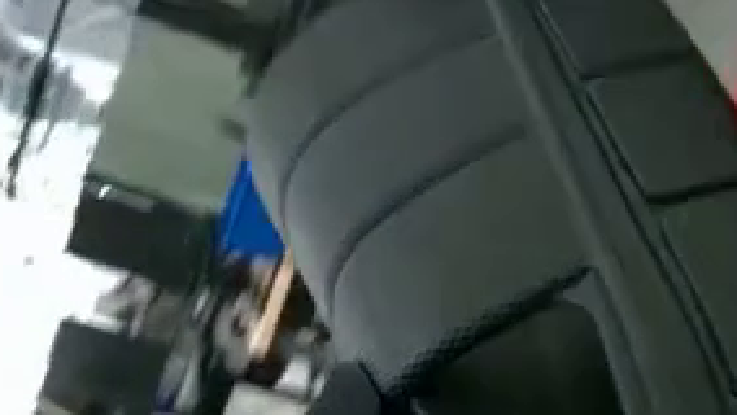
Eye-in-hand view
In three-dimensional space, how far apart are the point at x=395, y=229 and the point at x=253, y=247?
Options: 283.6 cm | 411.8 cm | 598.1 cm | 868.7 cm
-> 283.6 cm
Tell me the distance from the viewpoint to the point at x=216, y=354.
Options: 182.0 cm | 310.6 cm
-> 310.6 cm
closer one? the point at x=253, y=247 / the point at x=341, y=68
Options: the point at x=341, y=68 | the point at x=253, y=247
-> the point at x=341, y=68
Estimate the real-world distance between the point at x=3, y=219 and the point at x=216, y=354.
Options: 131.0 cm | 62.4 cm
-> 131.0 cm
How long would a straight line from the point at x=437, y=276 to the point at x=517, y=159 be?
-> 1.7 cm.
How far does the point at x=3, y=219 lie from the point of view of this shot?
Options: 91.9 cm | 368.1 cm | 231.8 cm | 146.0 cm
-> 368.1 cm
